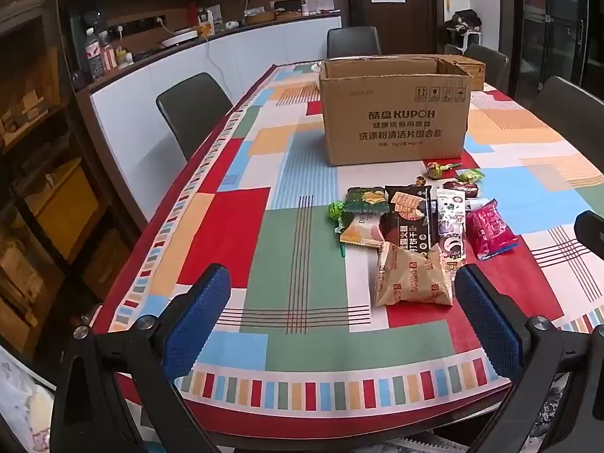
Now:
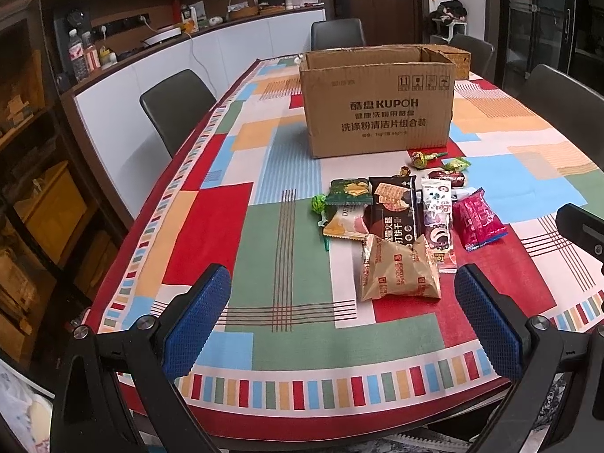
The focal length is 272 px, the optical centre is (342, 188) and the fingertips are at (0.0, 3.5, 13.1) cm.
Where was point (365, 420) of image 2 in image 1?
[374, 422]
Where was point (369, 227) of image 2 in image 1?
[384, 235]
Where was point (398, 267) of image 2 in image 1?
[412, 274]
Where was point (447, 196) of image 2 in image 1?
[460, 206]
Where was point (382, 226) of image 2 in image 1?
[397, 234]
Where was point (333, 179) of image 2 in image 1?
[350, 187]
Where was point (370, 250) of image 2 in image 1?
[385, 257]
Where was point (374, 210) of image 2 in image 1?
[390, 218]
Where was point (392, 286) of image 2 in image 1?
[406, 293]
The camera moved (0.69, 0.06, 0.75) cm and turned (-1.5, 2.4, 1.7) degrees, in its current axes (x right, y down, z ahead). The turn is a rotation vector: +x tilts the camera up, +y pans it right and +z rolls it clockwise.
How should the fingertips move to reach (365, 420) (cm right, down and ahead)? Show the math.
Match in image 1: (374, 422)
Lens distortion: too large to triangulate
Depth ~ 15.4 cm
Right of the camera ~ 1.8 cm
Down from the camera ~ 18.1 cm
From the fingertips = (right, down, depth) - fingertips = (1.8, 18.1, 15.4) - (0.0, 3.5, 13.1) = (1.8, 14.6, 2.3) cm
Would the fingertips close on that exact spot? no
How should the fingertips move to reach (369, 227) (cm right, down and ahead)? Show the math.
Match in image 1: (384, 235)
Lens distortion: small
With the camera's turn undone = (384, 235) rotated by (1.5, -2.4, -1.7) degrees = (374, 226)
Parallax in x = 374 - 369 = 5 px, too small to triangulate
Depth ~ 30.2 cm
Right of the camera = (x - centre x) * depth / focal length = (369 - 342) * 30.2 / 272 = 3.0 cm
Down from the camera = (y - centre y) * depth / focal length = (227 - 188) * 30.2 / 272 = 4.3 cm
From the fingertips = (right, down, depth) - fingertips = (3.0, 4.3, 30.2) - (0.0, 3.5, 13.1) = (3.0, 0.8, 17.1) cm
Would the fingertips close on that exact spot? no
